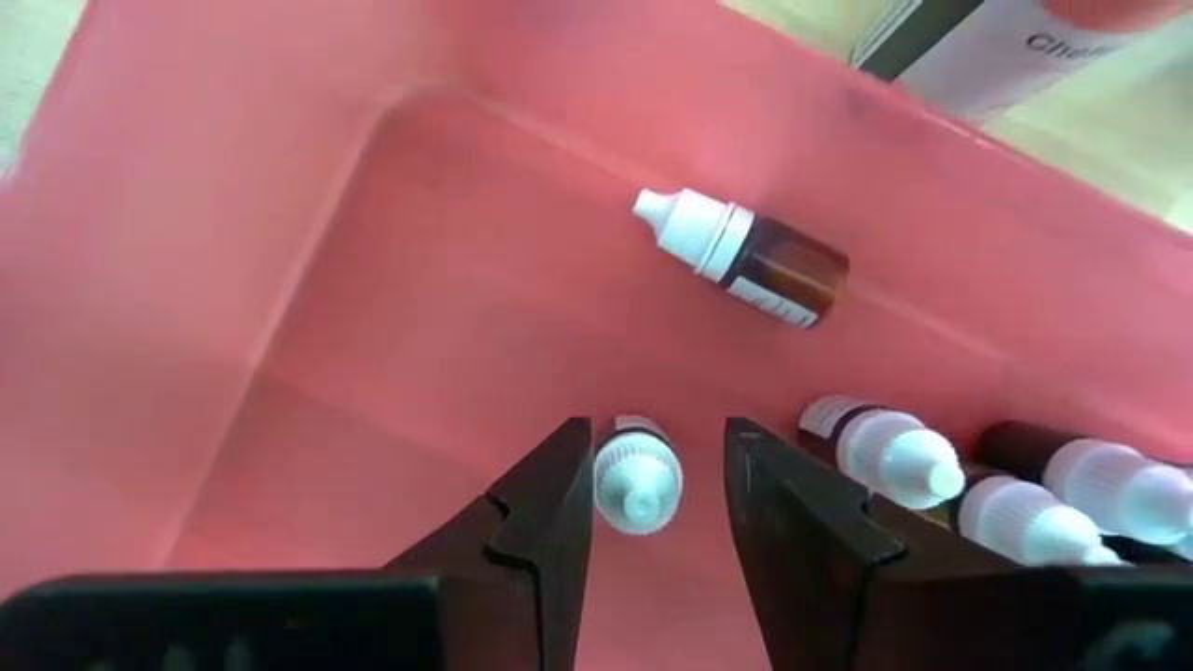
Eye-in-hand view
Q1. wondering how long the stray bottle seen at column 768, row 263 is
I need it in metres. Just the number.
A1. 0.048

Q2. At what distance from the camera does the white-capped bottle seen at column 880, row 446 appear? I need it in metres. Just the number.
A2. 0.111

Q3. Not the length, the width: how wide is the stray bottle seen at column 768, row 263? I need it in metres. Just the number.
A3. 0.017

